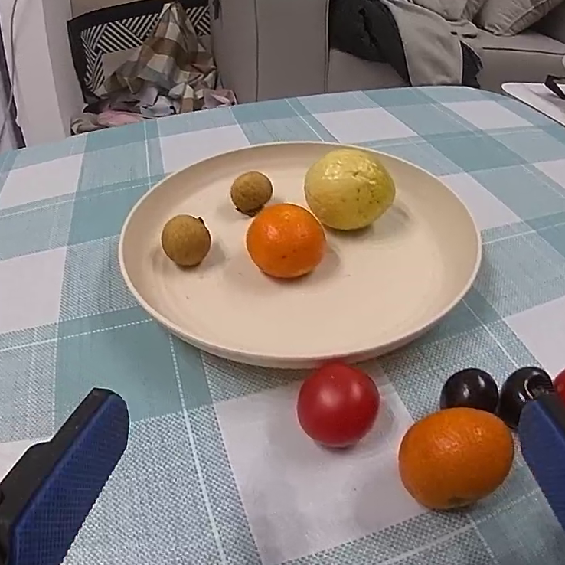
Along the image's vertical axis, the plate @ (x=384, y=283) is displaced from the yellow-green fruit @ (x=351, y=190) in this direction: down.
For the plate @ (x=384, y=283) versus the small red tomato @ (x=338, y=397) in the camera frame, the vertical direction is up.
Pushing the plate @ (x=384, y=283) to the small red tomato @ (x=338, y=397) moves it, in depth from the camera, closer
